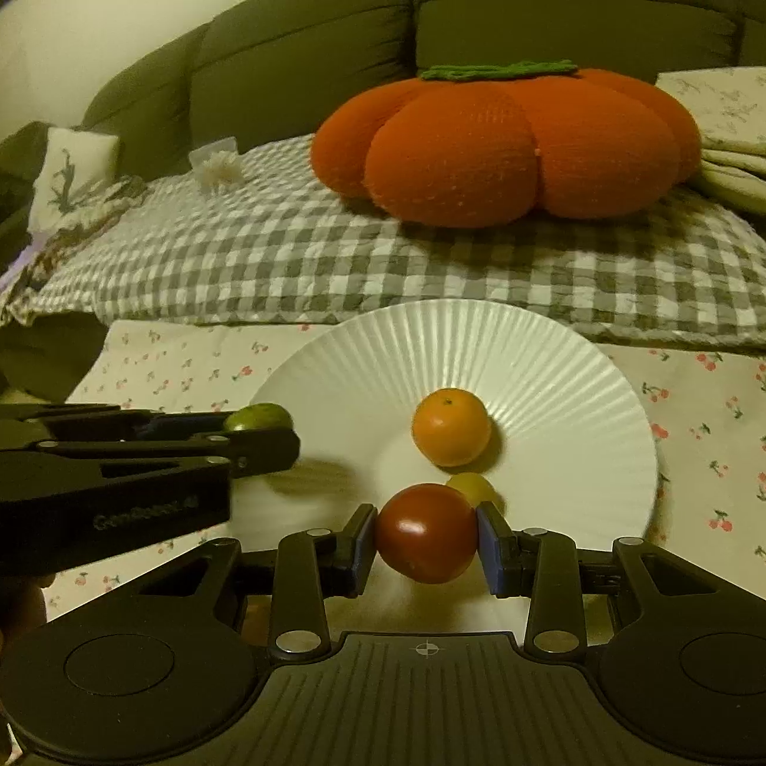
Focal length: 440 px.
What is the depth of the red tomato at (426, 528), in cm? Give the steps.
True span ≈ 3.0 cm
Edge pixels: (426, 484), (426, 583)
Apparent span = 583 - 484 = 99 px
Depth = focal length × true span / apparent span = 440 × 3.0 / 99 = 13.3 cm
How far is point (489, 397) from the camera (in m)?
0.254
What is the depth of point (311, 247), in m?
0.348
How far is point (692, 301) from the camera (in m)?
0.263
